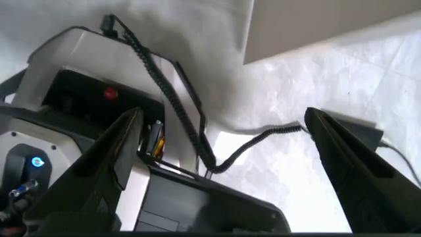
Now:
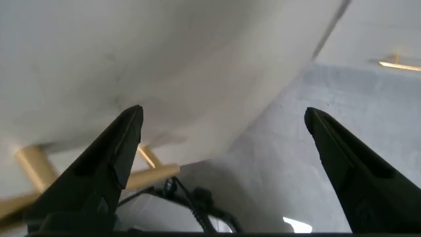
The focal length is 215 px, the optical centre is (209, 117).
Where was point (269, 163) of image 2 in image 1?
[214, 38]
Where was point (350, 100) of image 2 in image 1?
out of view
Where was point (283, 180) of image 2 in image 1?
[227, 56]
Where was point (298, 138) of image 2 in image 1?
[246, 13]
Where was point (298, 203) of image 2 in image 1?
[238, 78]
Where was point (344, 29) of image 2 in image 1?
out of view
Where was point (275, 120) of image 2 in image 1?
out of view
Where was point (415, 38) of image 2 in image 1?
out of view
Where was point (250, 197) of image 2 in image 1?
[193, 72]
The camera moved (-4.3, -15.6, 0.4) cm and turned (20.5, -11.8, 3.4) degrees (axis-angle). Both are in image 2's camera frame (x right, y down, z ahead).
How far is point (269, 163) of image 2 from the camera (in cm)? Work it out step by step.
In image 1: (214, 38)
Lens distortion: small
Without the rotation = (214, 38) rotated by (-20.5, 11.8, -3.4) degrees = (256, 116)
Disparity in y = 116 − 163 = -47 px
Pixels from centre = 116 − 117 = -1 px
Depth = (focal length × move down − pixels from centre × move ahead) ÷ disparity = (215 × (-15.6) − (-1) × 0.4) ÷ (-47) = (-3354 − (-0.4)) ÷ (-47) = -3353.6 ÷ (-47) = 71.4 cm
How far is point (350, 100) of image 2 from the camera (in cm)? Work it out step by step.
In image 1: out of view, so can't triangulate
Depth ≈ 67.9 cm
